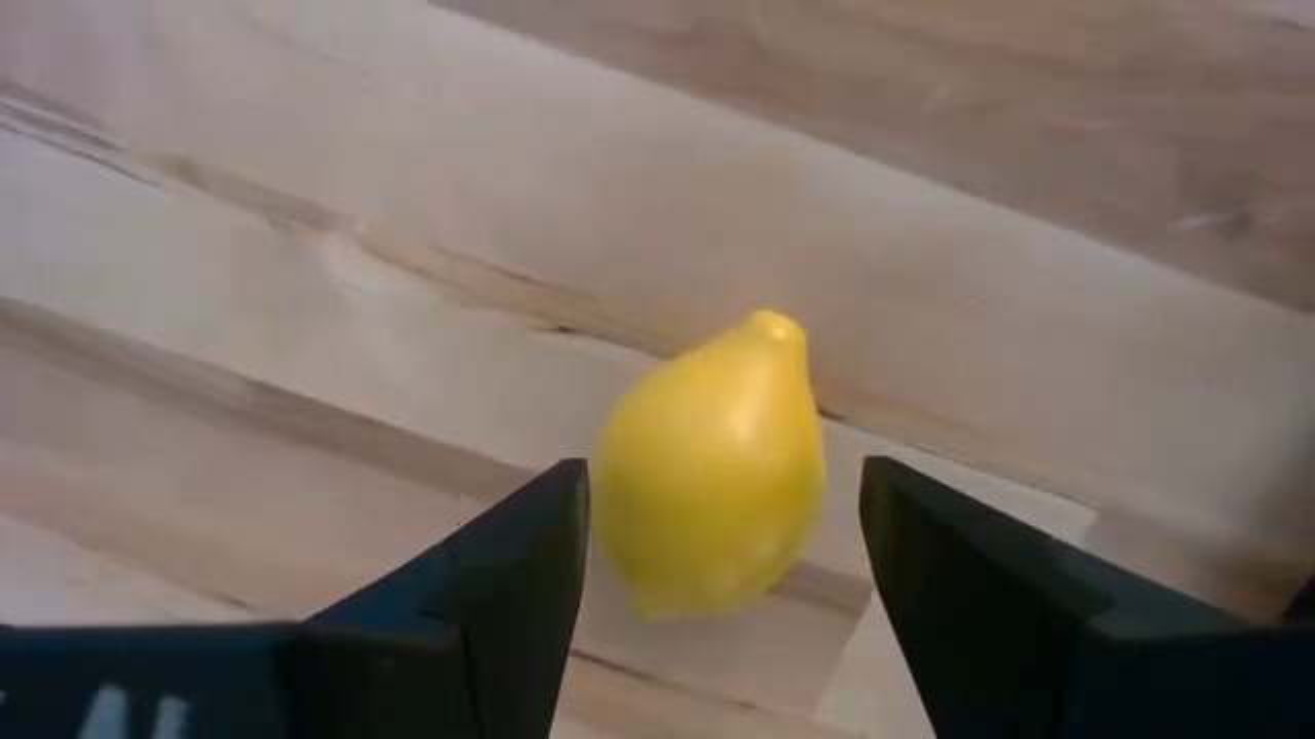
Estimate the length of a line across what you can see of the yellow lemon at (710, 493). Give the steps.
Real size ≈ 5.0 cm
Edges: (685, 351), (731, 607)
Size in pixels = √((731 − 685)² + (607 − 351)²) = 260 px
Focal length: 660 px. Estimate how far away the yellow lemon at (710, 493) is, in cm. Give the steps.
Depth = focal length × real size / size in pixels = 660 × 5.0 / 260 = 12.7 cm
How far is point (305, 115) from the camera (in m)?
0.137
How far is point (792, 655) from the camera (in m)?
0.170
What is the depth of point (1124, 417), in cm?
14.4
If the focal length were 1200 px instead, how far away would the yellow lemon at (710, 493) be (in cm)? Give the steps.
Depth = focal length × real size / size in pixels = 1200 × 5.0 / 260 = 23.1 cm
